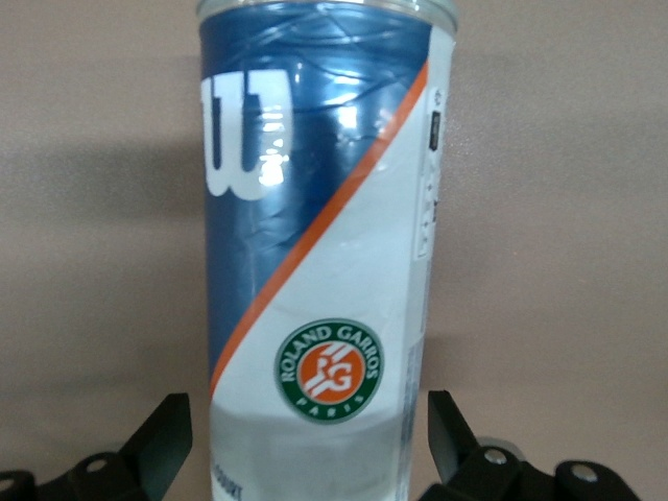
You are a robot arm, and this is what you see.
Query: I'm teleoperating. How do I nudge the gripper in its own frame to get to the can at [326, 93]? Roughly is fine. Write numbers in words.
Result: Right one centimetre, up ten centimetres, back six centimetres.
